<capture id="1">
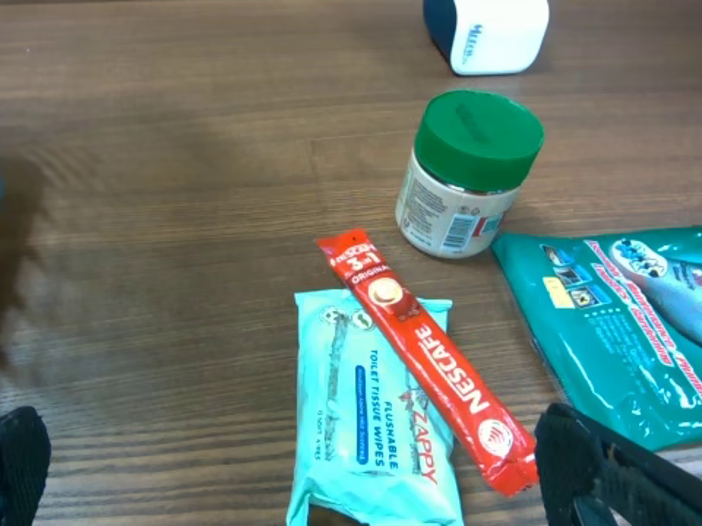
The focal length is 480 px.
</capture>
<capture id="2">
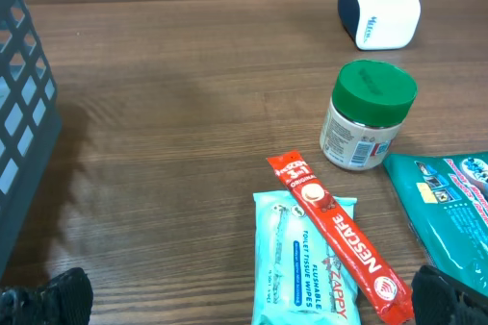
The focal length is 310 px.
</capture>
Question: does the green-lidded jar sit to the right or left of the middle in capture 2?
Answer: Right.

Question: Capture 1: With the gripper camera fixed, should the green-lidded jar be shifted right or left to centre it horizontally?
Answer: Left.

